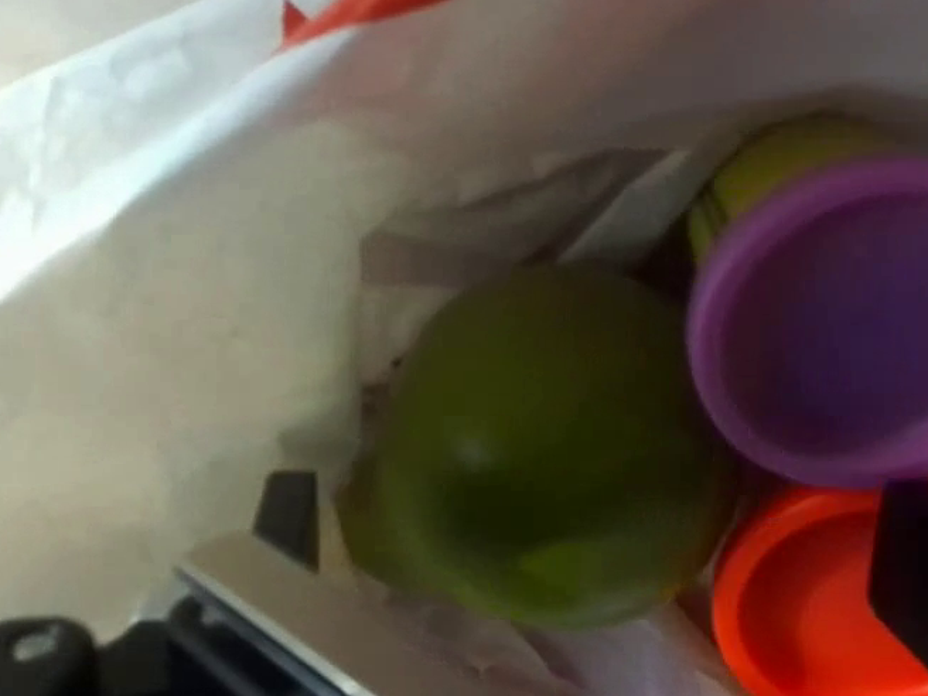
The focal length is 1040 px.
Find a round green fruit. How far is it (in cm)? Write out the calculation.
Position in the image: (560, 443)
Edges: (500, 618), (612, 270)
Size in the image = sqrt((612 - 500)^2 + (618 - 270)^2) = 366 px
Actual size: about 6.0 cm
Depth = focal length * actual size / size in the image = 1040 * 6.0 / 366 = 17.0 cm
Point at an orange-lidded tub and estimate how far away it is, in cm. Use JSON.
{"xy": [829, 623], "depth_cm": 17.3}
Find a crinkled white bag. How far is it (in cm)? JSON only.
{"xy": [87, 317], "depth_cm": 13.0}
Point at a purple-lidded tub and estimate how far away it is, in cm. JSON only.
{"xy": [877, 323], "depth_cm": 14.3}
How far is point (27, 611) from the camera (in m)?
0.156
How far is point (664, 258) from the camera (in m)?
0.184
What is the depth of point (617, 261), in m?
0.184
